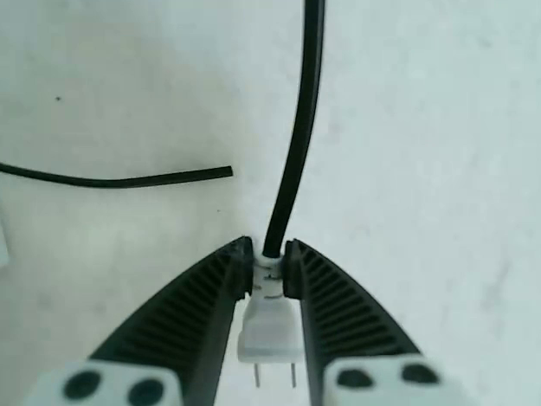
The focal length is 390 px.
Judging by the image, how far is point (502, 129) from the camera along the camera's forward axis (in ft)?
0.498

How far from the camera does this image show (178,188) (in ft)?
0.506

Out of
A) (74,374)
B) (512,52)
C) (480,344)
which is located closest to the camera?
(74,374)

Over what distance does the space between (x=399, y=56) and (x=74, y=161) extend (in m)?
0.129

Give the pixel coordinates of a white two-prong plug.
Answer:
(268, 327)

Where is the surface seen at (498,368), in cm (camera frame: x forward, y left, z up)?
(17.6, -10.4, -7.6)

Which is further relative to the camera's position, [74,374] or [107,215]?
[107,215]

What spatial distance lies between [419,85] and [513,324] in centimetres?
11.4

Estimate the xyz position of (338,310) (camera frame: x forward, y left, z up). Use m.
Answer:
(0.099, -0.017, -0.027)

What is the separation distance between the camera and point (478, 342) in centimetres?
17.2

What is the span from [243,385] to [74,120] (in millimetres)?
130

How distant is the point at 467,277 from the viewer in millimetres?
165

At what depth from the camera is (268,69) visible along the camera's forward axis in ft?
0.477

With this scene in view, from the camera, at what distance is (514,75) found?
0.147 m

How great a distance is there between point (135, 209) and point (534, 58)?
0.165 meters

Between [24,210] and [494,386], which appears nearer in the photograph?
[24,210]

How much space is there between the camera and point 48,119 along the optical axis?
0.485ft

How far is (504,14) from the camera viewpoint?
142 millimetres
